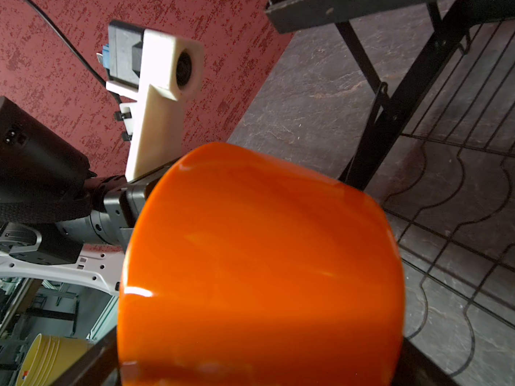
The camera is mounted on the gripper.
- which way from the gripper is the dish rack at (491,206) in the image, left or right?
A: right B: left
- A: right
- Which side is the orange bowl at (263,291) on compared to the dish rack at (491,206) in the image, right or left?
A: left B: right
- A: left
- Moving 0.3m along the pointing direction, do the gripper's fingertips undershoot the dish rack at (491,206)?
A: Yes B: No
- B: No
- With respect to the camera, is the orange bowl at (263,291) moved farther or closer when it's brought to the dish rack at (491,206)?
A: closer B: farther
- B: farther
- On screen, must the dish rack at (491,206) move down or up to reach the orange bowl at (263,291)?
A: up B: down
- B: down
